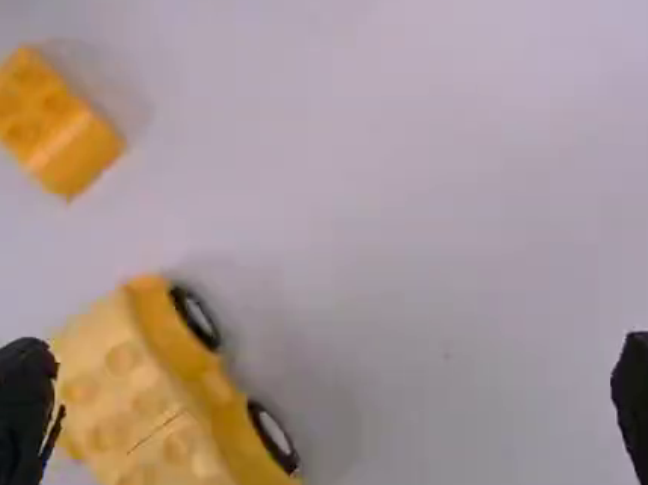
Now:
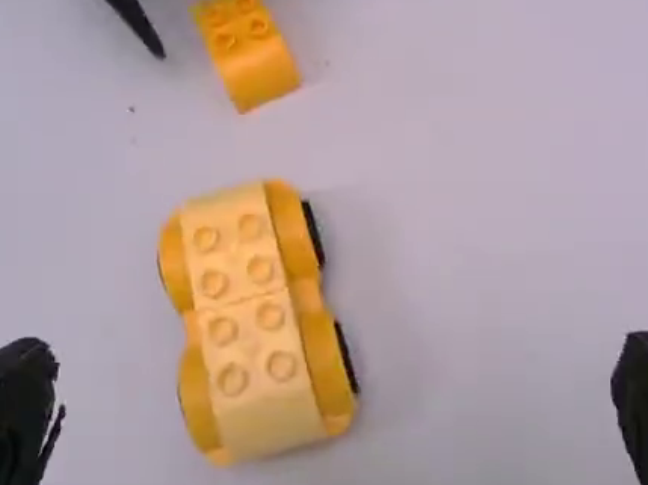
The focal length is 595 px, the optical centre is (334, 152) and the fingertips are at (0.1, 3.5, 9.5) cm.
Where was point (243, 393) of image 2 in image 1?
out of view
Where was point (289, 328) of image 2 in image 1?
[201, 450]
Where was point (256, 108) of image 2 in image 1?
[79, 193]
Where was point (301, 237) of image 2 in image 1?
[182, 333]
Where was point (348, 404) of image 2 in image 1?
out of view
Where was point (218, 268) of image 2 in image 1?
[103, 419]
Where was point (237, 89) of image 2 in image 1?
[53, 180]
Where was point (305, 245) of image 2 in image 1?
[190, 341]
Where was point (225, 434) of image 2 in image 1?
out of view
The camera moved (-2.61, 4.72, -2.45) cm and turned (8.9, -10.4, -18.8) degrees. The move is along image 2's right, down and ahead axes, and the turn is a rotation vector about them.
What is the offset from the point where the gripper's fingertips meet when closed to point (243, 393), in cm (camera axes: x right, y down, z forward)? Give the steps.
Same point in image 1: out of view, so can't triangulate
Depth ≈ 18.6 cm
Right of the camera = (x − centre x) × depth / focal length = (243 − 334) × 18.6 / 595 = -2.8 cm
Down from the camera = (y − centre y) × depth / focal length = (393 − 152) × 18.6 / 595 = 7.5 cm
Offset = (right, down, depth) − fingertips = (-2.8, 7.5, 18.6) − (0.1, 3.5, 9.5) = (-2.9, 4.0, 9.1) cm
Between the fingers? no
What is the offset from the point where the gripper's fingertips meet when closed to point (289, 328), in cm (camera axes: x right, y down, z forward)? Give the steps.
Same point in image 1: (201, 450)
Lens distortion: small
Corrected for the turn = (201, 450) rotated by (-8.9, 10.4, 18.8) degrees = (195, 513)
Disparity in y = 513 − 328 = 185 px
Pixels from centre = 513 − 152 = 361 px
Depth = (focal length × move down − pixels from centre × move ahead) / disparity = (595 × 4.72 − 361 × (-2.45)) / 185 = (2808.4 − (-884.45)) / 185 = 3692.85 / 185 = 20.0 cm
Right of the camera = (x − centre x) × depth / focal length = (289 − 334) × 20.0 / 595 = -1.5 cm
Down from the camera = (y − centre y) × depth / focal length = (328 − 152) × 20.0 / 595 = 5.9 cm
Offset = (right, down, depth) − fingertips = (-1.5, 5.9, 20.0) − (0.1, 3.5, 9.5) = (-1.6, 2.4, 10.5) cm
Between the fingers? no
